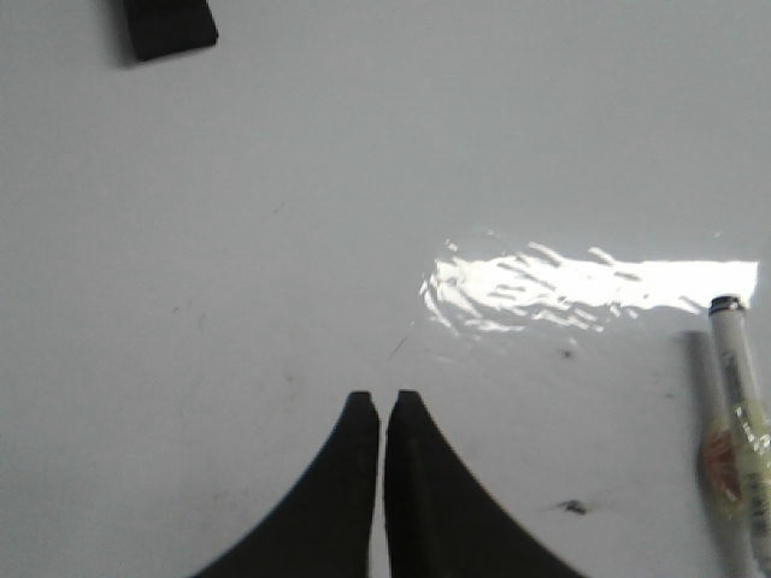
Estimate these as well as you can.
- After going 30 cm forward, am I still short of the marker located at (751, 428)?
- No
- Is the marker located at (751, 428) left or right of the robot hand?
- Right
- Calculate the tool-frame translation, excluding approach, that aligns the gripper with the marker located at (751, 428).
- Right by 16.0 cm and down by 8.5 cm
